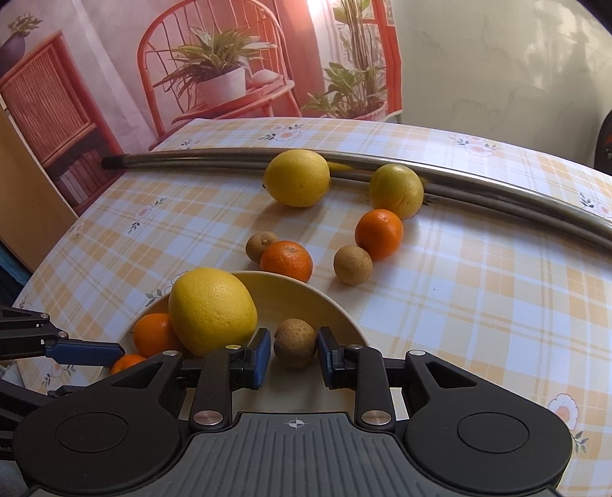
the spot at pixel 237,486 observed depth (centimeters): 3.8
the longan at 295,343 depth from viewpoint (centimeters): 13.2
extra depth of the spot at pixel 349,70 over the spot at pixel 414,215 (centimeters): 56.1
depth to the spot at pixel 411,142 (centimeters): 31.1
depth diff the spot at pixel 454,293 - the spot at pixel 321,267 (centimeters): -4.3
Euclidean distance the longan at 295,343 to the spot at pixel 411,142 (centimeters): 30.1
